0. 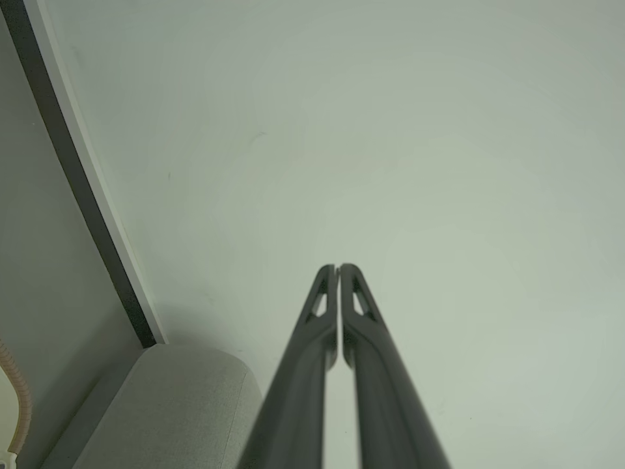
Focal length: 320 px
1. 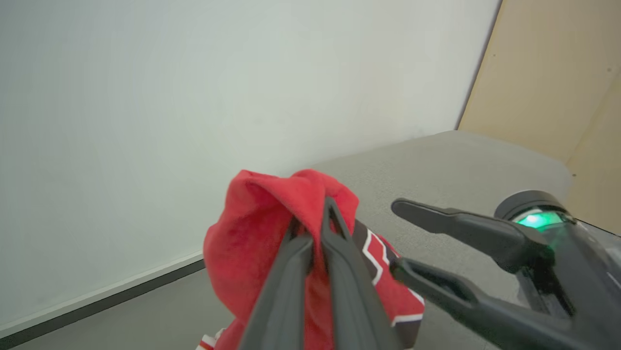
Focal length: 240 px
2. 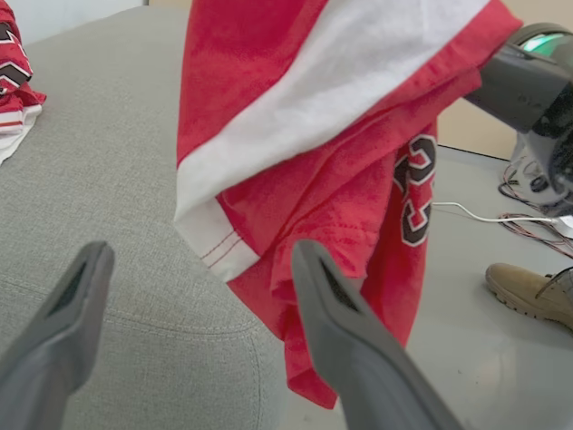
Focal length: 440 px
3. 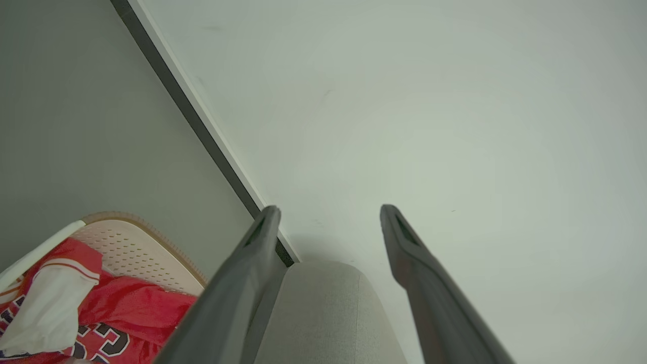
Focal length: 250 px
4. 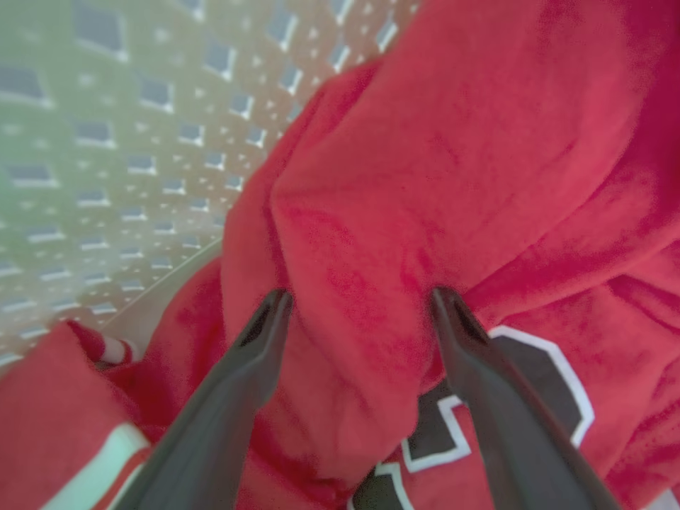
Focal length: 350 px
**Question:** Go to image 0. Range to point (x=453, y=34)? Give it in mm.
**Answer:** 476 millimetres

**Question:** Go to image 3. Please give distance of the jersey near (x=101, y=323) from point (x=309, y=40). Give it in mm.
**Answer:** 611 millimetres

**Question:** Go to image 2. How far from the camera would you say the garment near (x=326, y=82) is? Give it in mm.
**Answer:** 158 millimetres

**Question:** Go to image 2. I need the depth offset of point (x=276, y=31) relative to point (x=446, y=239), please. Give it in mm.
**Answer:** -1025 millimetres

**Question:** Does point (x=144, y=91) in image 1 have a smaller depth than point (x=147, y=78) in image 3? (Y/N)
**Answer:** Y

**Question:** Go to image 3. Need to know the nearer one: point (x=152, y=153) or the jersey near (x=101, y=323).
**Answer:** The jersey near (x=101, y=323)

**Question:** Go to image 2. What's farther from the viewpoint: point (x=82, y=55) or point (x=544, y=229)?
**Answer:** Point (x=544, y=229)

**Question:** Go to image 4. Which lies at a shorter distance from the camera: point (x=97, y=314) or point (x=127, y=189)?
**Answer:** Point (x=127, y=189)

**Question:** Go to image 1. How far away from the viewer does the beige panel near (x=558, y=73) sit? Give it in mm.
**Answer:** 1110 millimetres

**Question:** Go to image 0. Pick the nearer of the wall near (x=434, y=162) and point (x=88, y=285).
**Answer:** The wall near (x=434, y=162)

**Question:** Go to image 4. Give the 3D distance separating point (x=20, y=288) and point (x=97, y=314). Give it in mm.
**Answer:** 41 millimetres

